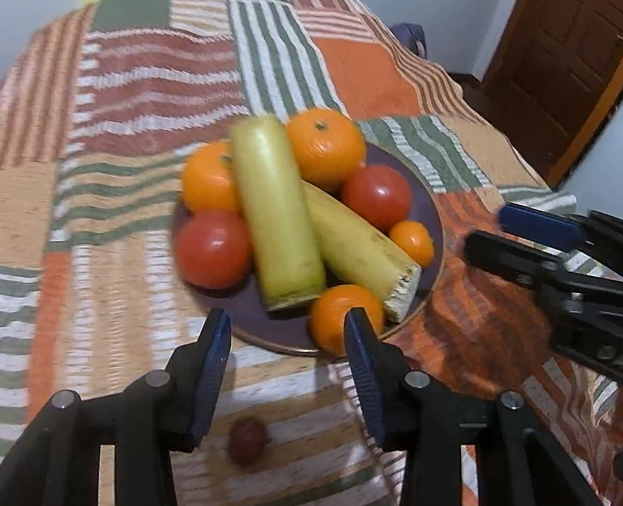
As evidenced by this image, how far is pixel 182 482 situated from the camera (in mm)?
127

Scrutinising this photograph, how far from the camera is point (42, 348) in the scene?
0.151m

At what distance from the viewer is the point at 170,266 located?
20.0cm

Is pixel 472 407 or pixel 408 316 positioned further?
pixel 408 316

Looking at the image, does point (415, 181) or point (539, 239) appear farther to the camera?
point (415, 181)

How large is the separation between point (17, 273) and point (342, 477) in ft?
0.835

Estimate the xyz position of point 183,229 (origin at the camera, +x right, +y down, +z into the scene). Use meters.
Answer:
(-0.072, -0.013, 0.176)

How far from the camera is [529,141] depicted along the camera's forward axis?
163.2 centimetres

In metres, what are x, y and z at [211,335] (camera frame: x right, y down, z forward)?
(-0.032, 0.027, 0.099)

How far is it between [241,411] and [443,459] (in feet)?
0.424

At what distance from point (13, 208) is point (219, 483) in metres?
0.266

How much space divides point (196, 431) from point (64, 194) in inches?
9.89

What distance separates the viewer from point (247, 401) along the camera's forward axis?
6.36 inches

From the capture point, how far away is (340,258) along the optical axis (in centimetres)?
18.4

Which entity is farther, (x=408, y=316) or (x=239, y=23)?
(x=239, y=23)

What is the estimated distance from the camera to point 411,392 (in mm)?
75

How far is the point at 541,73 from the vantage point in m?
1.359

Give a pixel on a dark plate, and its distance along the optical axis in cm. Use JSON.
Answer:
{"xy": [427, 210], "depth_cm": 23.6}
